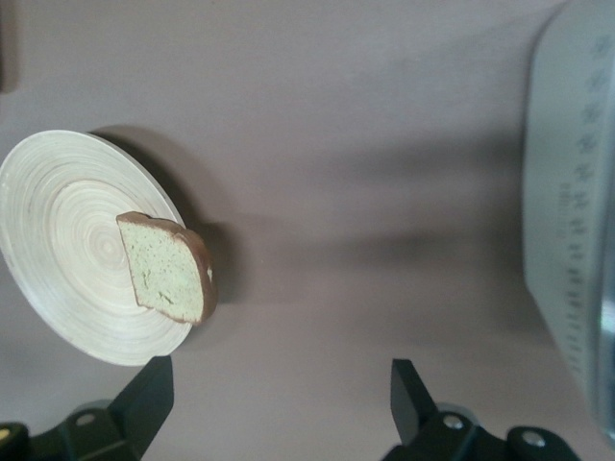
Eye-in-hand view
1. Break down the path from the hand to the plate at <67, 181> into its three gripper-frame parts. Give it in mm. Use a full sentence.
Measured from the fingertips in the gripper frame, the plate at <67, 181> lies 273 millimetres left, 87 millimetres up and 287 millimetres forward.
2. If you want to line up with the bread at <169, 261>, is it a left or a right move? Use a full sentence.
Relative to the gripper, the bread at <169, 261> is on the left.
3. would 500 millimetres of forward travel leave the gripper short of the bread at <169, 261>
no
